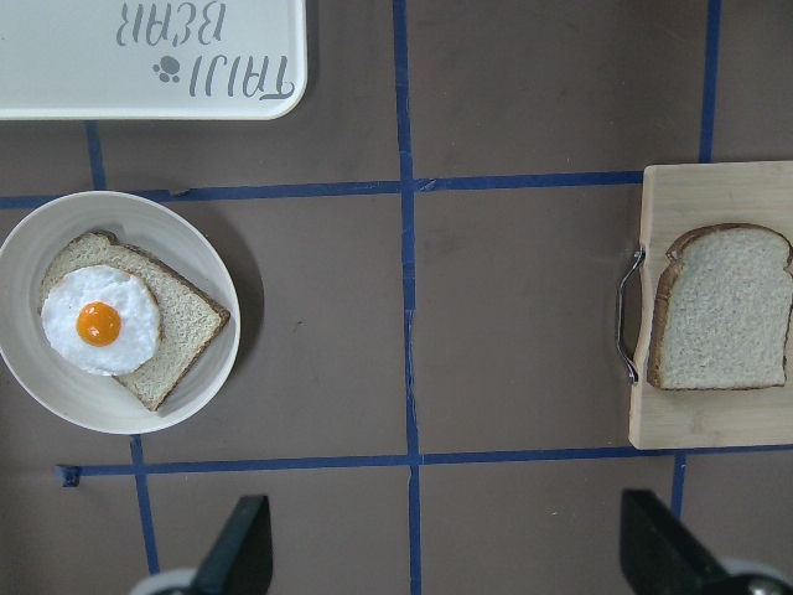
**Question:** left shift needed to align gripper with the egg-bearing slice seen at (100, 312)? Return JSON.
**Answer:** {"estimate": true}

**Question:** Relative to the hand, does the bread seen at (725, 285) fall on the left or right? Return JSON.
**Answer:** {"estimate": "right"}

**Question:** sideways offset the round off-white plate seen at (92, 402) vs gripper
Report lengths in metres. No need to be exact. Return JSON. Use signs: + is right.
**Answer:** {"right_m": -0.27}

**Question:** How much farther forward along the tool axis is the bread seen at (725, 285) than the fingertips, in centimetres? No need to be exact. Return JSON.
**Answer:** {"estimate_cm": 30}

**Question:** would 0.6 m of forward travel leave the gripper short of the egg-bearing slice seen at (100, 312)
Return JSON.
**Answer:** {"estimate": false}

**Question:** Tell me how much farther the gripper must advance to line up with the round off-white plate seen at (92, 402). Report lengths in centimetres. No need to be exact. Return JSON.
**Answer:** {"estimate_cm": 32}

